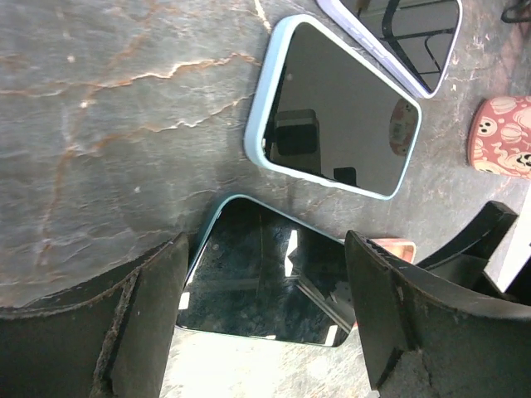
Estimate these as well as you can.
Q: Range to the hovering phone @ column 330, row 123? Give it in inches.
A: 7.2
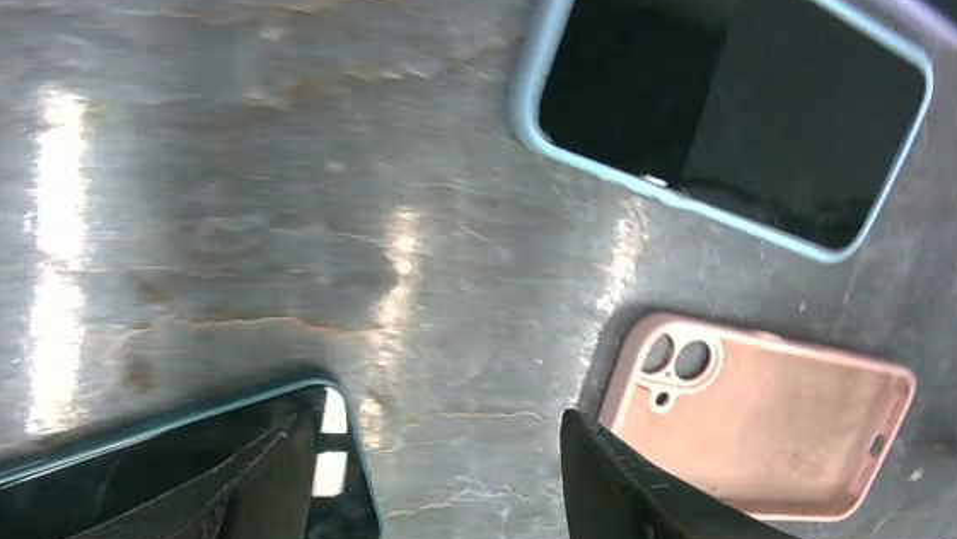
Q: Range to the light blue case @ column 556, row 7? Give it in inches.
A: 7.2
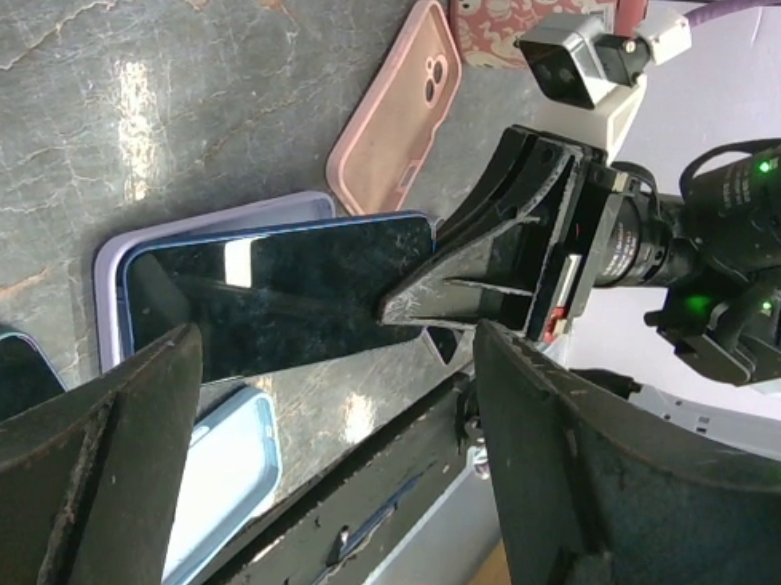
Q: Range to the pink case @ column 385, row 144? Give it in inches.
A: 16.1
